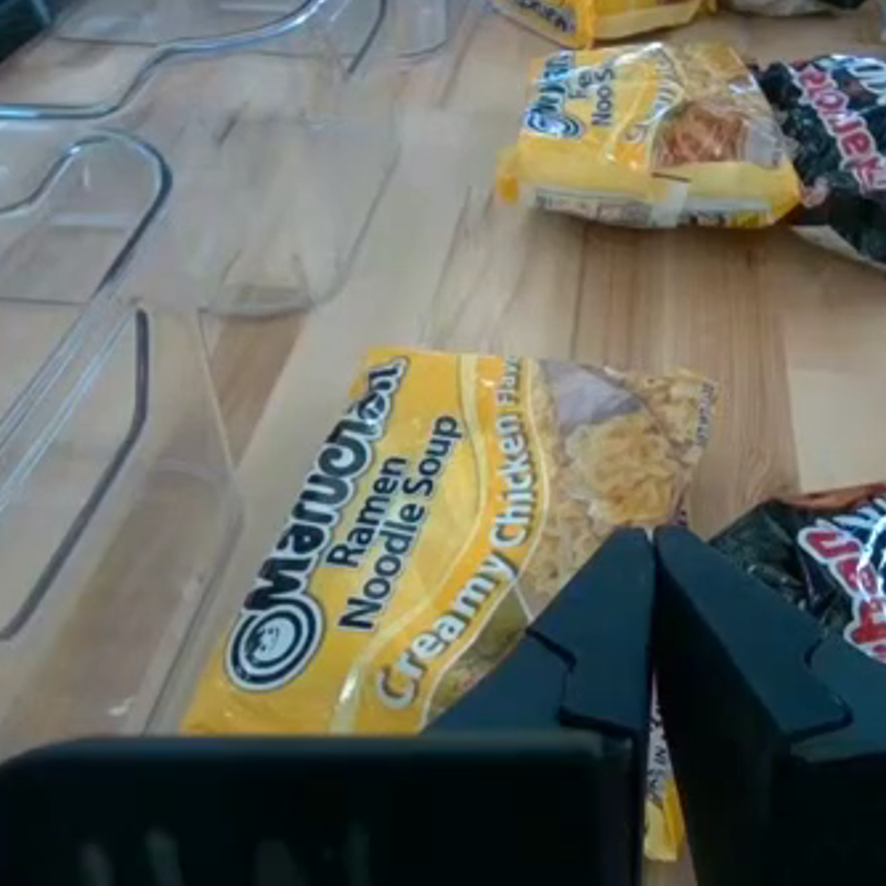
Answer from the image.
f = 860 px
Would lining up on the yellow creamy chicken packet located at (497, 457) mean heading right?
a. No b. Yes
a.
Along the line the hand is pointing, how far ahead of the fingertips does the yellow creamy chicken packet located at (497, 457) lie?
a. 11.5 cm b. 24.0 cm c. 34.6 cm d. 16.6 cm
a.
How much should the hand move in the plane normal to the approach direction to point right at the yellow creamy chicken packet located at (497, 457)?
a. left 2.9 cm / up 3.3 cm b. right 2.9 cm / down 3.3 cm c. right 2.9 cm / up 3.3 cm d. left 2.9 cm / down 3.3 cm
d.
